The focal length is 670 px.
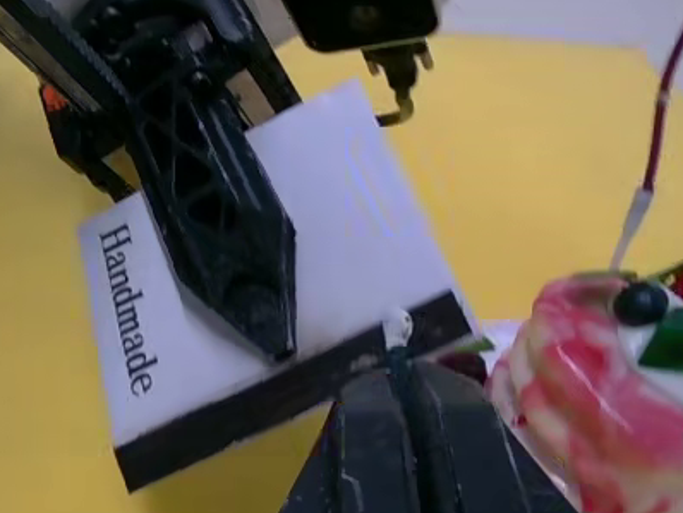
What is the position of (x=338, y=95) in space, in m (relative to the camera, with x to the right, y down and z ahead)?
(-0.001, -0.038, 0.162)

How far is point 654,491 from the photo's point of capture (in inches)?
7.03

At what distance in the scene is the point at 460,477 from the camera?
0.217 feet

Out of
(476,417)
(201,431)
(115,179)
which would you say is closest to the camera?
(476,417)

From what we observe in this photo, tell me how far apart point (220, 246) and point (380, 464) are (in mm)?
81

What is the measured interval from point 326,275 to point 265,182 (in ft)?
0.080

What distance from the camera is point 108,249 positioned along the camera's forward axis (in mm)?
164

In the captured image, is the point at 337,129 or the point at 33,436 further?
the point at 33,436

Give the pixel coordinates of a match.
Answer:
[393, 337]

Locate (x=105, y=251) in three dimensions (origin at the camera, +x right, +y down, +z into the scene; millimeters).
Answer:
(-57, -1, 164)

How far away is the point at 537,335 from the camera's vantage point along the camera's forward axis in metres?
0.202

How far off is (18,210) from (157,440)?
17.5cm

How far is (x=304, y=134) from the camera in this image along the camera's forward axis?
159 mm

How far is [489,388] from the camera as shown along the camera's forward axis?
0.757 feet

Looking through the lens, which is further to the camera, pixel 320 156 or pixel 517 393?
pixel 517 393

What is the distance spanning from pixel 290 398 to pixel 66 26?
91 mm

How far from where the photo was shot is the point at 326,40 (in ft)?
0.661

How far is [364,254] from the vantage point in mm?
141
